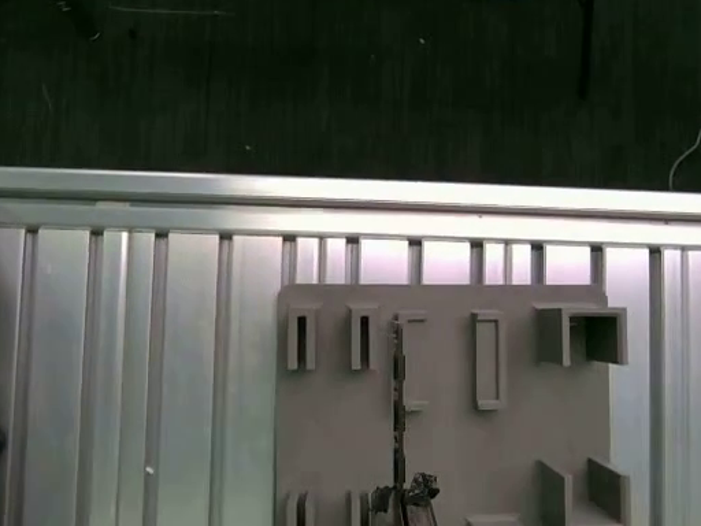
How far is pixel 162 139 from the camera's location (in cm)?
113.2

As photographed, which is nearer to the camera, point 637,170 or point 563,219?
point 563,219

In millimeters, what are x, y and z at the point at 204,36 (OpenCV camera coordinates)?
(-303, -471, 1147)

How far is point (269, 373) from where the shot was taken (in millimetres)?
331

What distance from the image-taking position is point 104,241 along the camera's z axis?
13.21 inches

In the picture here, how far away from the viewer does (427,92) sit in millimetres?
1151

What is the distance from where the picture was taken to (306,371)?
1.076ft

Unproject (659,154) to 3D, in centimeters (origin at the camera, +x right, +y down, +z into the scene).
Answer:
(67.5, -23.8, 116.8)

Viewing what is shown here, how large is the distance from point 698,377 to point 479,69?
3.137 ft

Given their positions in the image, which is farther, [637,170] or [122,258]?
[637,170]

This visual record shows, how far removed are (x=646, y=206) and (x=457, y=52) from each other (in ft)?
3.00

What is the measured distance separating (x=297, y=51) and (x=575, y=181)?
0.65m

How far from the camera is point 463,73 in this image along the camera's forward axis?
115.9 cm

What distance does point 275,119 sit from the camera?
3.725ft

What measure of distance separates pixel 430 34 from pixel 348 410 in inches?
40.59

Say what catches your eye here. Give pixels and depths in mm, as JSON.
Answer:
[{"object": "grey holder plate", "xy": [449, 439], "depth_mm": 326}]

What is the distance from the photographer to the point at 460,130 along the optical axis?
1.15 meters
